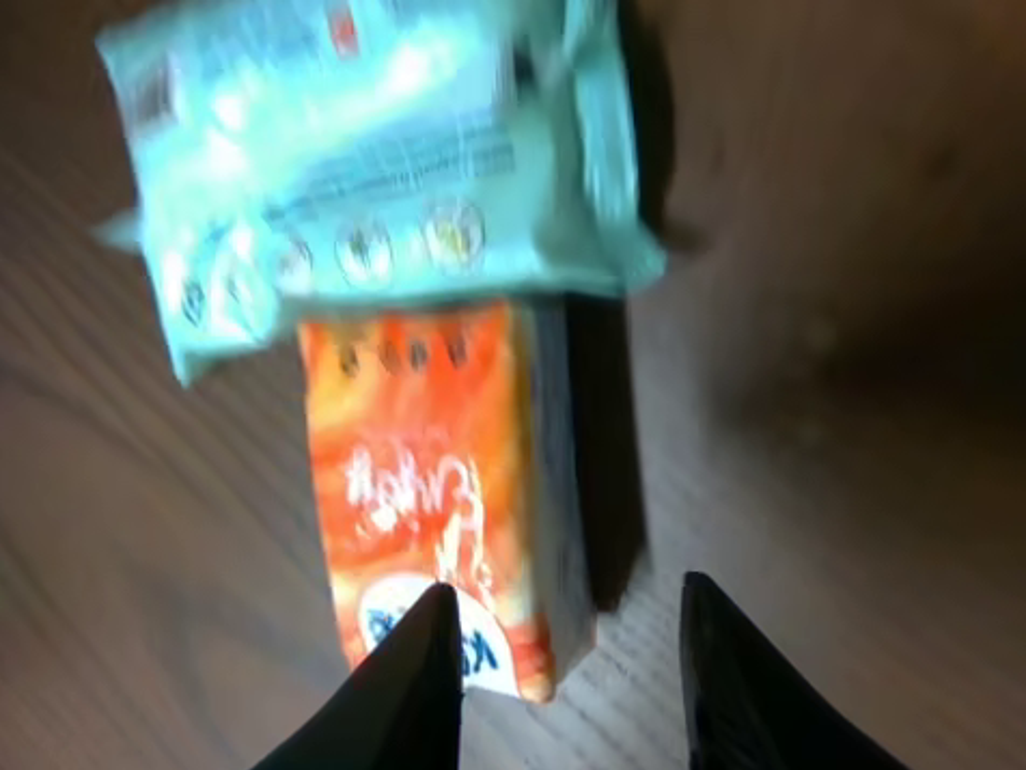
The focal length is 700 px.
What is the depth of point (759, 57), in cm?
12.4
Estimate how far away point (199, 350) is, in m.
0.16
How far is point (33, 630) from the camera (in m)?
0.23
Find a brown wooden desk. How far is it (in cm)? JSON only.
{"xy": [906, 542], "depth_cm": 12.7}
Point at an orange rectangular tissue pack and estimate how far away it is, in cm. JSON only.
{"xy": [436, 495], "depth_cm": 12.3}
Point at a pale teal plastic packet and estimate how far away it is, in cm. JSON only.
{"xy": [356, 160], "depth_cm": 12.8}
